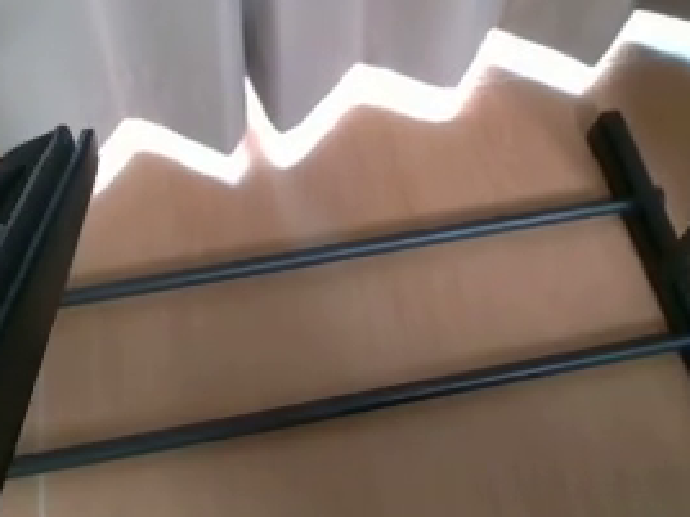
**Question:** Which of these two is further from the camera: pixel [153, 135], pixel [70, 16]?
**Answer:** pixel [153, 135]

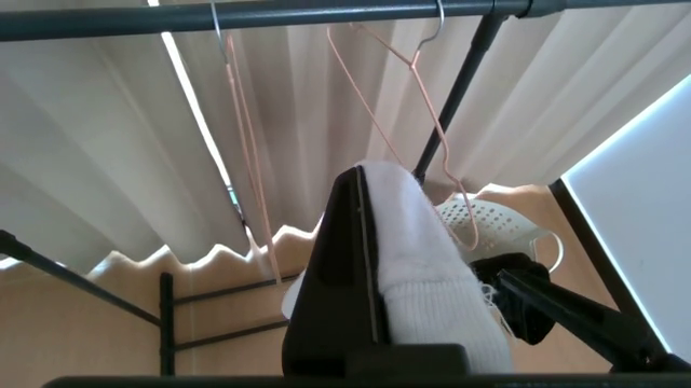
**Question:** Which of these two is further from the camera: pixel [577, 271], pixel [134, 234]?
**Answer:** pixel [577, 271]

